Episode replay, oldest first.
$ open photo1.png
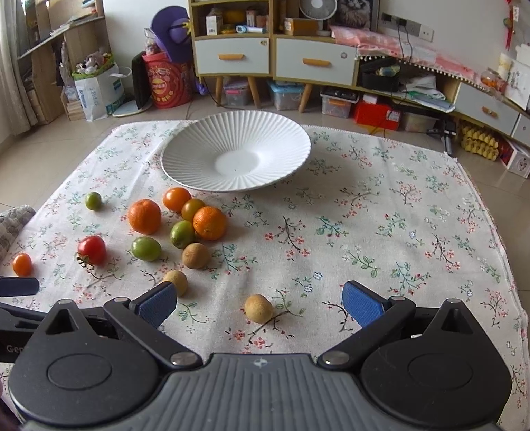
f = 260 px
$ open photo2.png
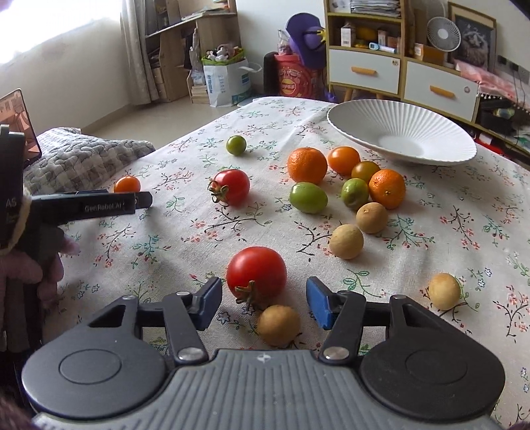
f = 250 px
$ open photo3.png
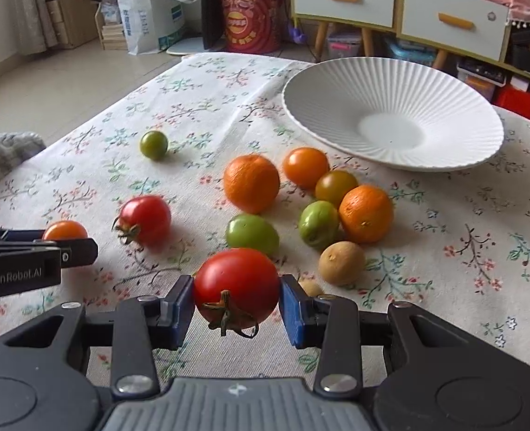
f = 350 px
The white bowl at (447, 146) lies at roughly 27.4 centimeters from the camera.
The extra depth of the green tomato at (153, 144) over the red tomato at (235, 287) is 17.8 centimeters.
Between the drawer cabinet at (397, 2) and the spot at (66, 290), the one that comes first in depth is the spot at (66, 290).
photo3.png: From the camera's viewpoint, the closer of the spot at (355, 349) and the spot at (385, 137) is the spot at (355, 349).
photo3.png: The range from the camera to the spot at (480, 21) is 82.4 centimeters.
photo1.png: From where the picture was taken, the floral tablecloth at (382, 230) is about 30.1 centimeters away.
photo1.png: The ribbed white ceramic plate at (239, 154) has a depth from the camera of 39.4 centimeters.
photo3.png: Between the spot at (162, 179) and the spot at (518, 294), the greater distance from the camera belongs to the spot at (162, 179).
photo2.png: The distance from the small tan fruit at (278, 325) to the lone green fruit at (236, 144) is 24.7 centimeters.
